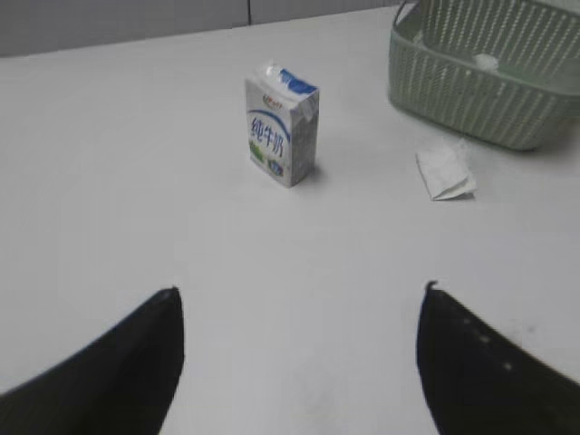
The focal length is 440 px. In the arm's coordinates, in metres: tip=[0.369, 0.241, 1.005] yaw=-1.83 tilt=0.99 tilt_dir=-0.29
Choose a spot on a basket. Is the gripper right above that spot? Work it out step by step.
Basket: at (514, 104)
Going straight down, the gripper lands: below the image
Offset right in the image ≈ 0.218 m
Offset up in the image ≈ 0.291 m
Image right, in the arm's axes = (cos(yaw), sin(yaw)) = (cos(-1.83), sin(-1.83)) = (-0.256, -0.967)
Image up, in the arm's axes = (-sin(yaw), cos(yaw)) = (0.967, -0.256)
Move = offset right × image right + offset up × image up = 0.218 × (-0.256, -0.967) + 0.291 × (0.967, -0.256) = (0.226, -0.285) m
New position = tip + move = (0.369, 0.241) + (0.226, -0.285) = (0.595, -0.044) m
Length of the move = √(0.226² + (-0.285)²) = 0.364 m
Lined up (within 0.02 m)? 0.364 ≥ 0.02, so no
